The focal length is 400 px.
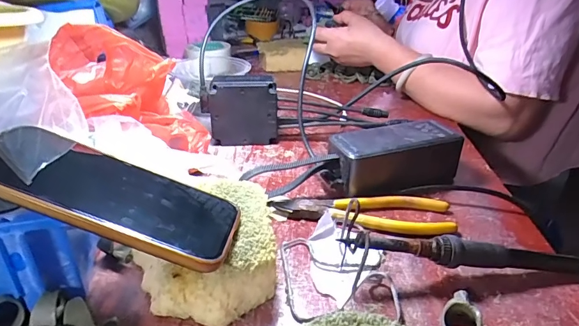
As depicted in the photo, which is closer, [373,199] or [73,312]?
[73,312]

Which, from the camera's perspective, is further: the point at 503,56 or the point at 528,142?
the point at 528,142

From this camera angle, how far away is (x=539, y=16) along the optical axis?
453 millimetres

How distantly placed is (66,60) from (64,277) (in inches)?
7.54

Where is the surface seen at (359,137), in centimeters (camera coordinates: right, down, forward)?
(6.8, -2.5, 38.8)

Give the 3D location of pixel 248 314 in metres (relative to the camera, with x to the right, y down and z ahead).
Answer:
(-0.027, 0.100, 0.262)

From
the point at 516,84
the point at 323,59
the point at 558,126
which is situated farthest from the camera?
the point at 323,59

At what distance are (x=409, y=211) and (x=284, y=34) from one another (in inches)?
30.09

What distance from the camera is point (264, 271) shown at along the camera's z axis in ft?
0.840

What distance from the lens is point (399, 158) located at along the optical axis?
0.377 metres

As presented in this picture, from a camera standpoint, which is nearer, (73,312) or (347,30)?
(73,312)

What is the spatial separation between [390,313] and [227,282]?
0.111 m

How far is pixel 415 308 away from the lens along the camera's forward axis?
0.879 ft

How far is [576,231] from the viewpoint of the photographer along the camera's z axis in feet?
4.386

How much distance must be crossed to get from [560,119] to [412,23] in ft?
0.884

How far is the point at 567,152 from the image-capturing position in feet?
2.078

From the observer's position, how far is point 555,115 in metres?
0.580

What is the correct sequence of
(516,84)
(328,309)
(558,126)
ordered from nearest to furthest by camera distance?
(328,309), (516,84), (558,126)

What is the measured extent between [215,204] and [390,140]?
187mm

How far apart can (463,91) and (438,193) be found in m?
0.208

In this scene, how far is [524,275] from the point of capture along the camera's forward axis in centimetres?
29.4

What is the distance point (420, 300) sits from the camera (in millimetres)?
273

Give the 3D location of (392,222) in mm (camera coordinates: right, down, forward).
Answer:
(87, 50, 336)
